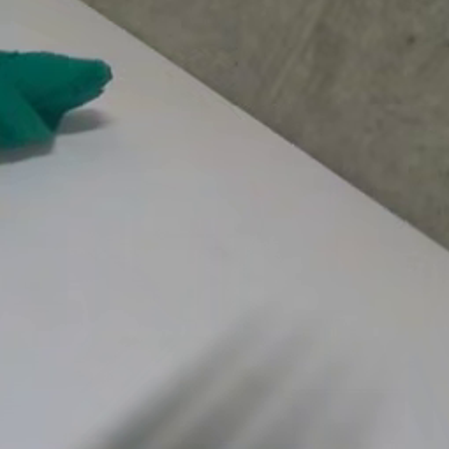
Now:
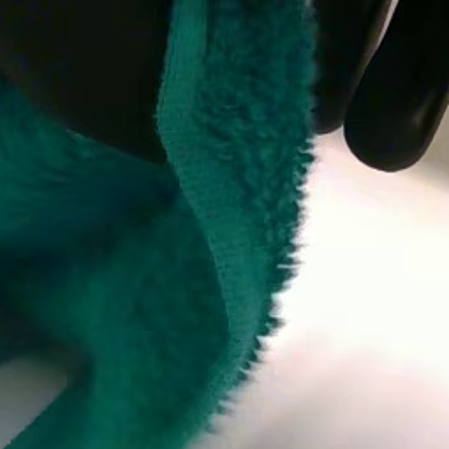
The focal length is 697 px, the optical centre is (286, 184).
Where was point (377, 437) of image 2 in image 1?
out of view
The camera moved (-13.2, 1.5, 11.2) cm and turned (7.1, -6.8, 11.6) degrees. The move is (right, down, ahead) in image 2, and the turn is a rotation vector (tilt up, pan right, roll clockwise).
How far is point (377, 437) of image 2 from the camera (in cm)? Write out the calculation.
Match in image 1: out of view, so can't triangulate
Depth by eye ≈ 27.0 cm
